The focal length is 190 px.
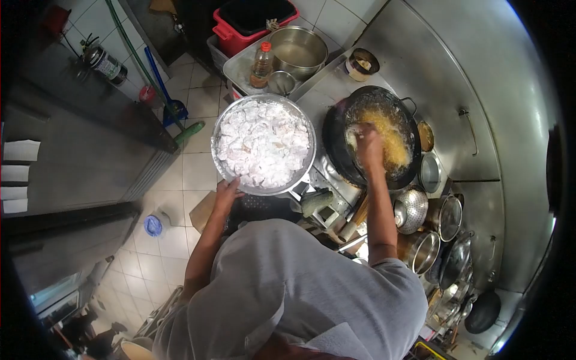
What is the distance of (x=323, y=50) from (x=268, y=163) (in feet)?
2.25

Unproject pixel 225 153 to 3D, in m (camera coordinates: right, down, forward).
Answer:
(-0.175, -0.055, 0.576)

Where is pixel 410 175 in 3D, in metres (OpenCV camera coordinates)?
(0.590, 0.021, 0.684)

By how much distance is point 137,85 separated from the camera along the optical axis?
0.99 metres

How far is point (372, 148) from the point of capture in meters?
0.42

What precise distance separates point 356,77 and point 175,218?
157.5 cm

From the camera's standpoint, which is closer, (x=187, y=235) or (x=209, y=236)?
(x=209, y=236)

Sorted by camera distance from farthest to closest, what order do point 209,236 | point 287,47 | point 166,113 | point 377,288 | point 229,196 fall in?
point 166,113
point 287,47
point 229,196
point 209,236
point 377,288

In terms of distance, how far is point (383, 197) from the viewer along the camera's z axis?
1.347 feet

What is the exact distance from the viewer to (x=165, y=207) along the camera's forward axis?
4.114ft

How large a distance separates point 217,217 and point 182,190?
997 mm

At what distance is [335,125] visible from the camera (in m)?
0.74

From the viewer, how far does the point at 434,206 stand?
2.436ft

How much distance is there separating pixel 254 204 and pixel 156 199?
830mm

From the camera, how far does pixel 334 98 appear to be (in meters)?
0.80

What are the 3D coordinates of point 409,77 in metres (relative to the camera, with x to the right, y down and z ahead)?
(0.688, -0.502, 0.707)

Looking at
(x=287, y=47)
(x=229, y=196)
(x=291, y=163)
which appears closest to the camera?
(x=229, y=196)

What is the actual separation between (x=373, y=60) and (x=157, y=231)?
1.72 meters

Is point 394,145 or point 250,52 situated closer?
point 394,145

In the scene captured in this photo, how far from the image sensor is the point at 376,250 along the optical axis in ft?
1.37

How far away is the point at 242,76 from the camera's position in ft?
2.52

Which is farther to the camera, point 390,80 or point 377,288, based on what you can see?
point 390,80

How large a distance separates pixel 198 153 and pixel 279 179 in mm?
1061
